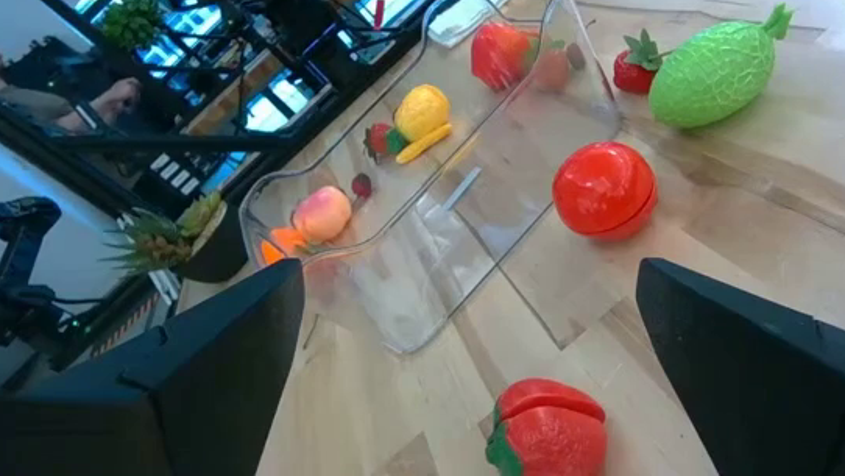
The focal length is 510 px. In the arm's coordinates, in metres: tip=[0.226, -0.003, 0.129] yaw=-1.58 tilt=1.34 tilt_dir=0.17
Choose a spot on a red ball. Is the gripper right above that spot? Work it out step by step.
Red ball: at (604, 188)
Going straight down, the gripper lands: below the image
Offset right in the image ≈ 0.012 m
Offset up in the image ≈ 0.133 m
Image right, in the arm's axes = (cos(yaw), sin(yaw)) = (cos(-1.58), sin(-1.58)) = (-0.009, -1.000)
Image up, in the arm's axes = (-sin(yaw), cos(yaw)) = (1.000, -0.009)
Move = offset right × image right + offset up × image up = 0.012 × (-0.009, -1.000) + 0.133 × (1.000, -0.009) = (0.133, -0.013) m
Goal = tip + move = (0.226, -0.003) + (0.133, -0.013) = (0.359, -0.016) m
Distance to move = √(0.133² + (-0.013)²) = 0.134 m
Lined up (within 0.02 m)? 0.134 ≥ 0.02, so no
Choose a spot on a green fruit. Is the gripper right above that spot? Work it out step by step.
Green fruit: at (714, 72)
Going straight down, the gripper lands: below the image
Offset right in the image ≈ 0.087 m
Offset up in the image ≈ 0.172 m
Image right, in the arm's axes = (cos(yaw), sin(yaw)) = (cos(-1.58), sin(-1.58)) = (-0.009, -1.000)
Image up, in the arm's axes = (-sin(yaw), cos(yaw)) = (1.000, -0.009)
Move = offset right × image right + offset up × image up = 0.087 × (-0.009, -1.000) + 0.172 × (1.000, -0.009) = (0.171, -0.089) m
Goal = tip + move = (0.226, -0.003) + (0.171, -0.089) = (0.397, -0.092) m
Distance to move = √(0.171² + (-0.089)²) = 0.193 m
Lined up (within 0.02 m)? 0.193 ≥ 0.02, so no
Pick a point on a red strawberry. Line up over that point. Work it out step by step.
Red strawberry: at (638, 61)
Going straight down, the gripper lands: below the image
Offset right in the image ≈ 0.062 m
Offset up in the image ≈ 0.240 m
Image right, in the arm's axes = (cos(yaw), sin(yaw)) = (cos(-1.58), sin(-1.58)) = (-0.009, -1.000)
Image up, in the arm's axes = (-sin(yaw), cos(yaw)) = (1.000, -0.009)
Move = offset right × image right + offset up × image up = 0.062 × (-0.009, -1.000) + 0.240 × (1.000, -0.009) = (0.239, -0.064) m
Goal = tip + move = (0.226, -0.003) + (0.239, -0.064) = (0.465, -0.067) m
Distance to move = √(0.239² + (-0.064)²) = 0.247 m
Lined up already (within 0.02 m)? 0.247 ≥ 0.02, so no
